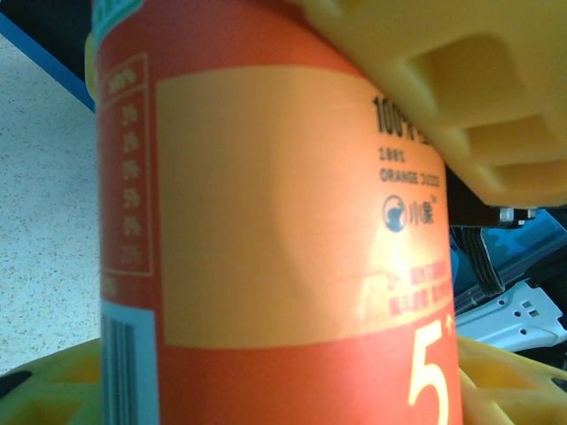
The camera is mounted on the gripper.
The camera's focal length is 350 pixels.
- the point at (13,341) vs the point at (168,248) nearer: the point at (168,248)
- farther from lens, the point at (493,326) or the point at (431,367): the point at (493,326)
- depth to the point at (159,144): 4 centimetres
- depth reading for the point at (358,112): 5 centimetres
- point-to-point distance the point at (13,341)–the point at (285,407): 36 centimetres
